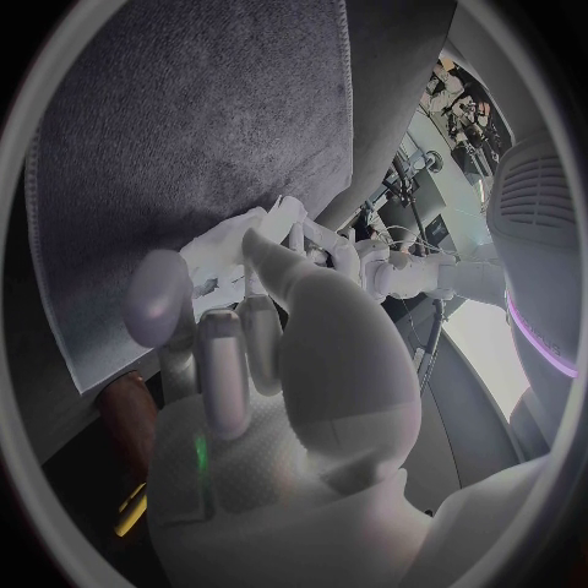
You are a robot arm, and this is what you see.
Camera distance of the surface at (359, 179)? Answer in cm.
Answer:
28.5 centimetres
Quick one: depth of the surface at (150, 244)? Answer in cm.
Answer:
7.5 centimetres
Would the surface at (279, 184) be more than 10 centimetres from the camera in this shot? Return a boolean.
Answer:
true
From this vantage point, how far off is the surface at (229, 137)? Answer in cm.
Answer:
6.6 centimetres
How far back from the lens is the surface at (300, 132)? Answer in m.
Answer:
0.094 metres
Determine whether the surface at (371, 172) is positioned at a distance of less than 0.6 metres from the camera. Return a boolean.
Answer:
true
